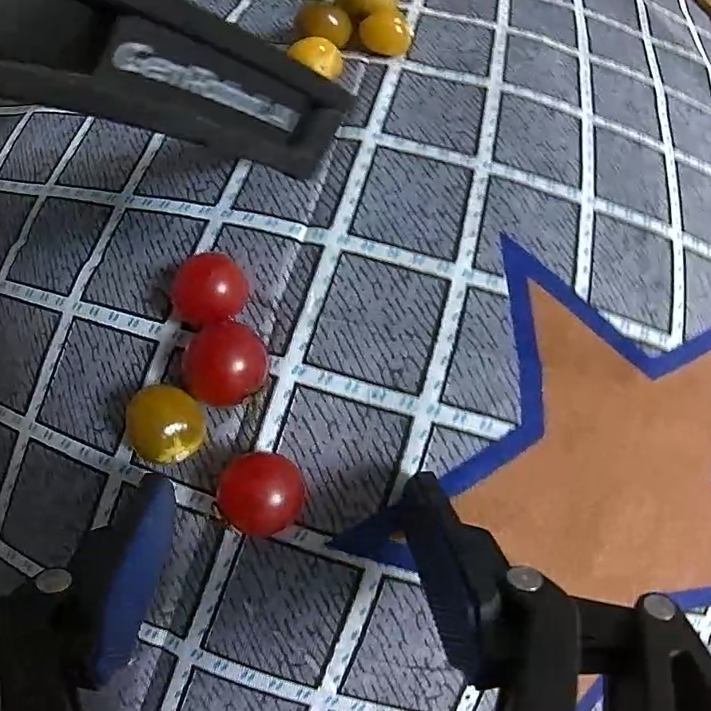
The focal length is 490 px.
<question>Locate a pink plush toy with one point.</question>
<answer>No pink plush toy in view, so I can't say.</answer>
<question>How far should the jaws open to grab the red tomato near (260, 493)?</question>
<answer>That'd be about 2.2 centimetres.</answer>
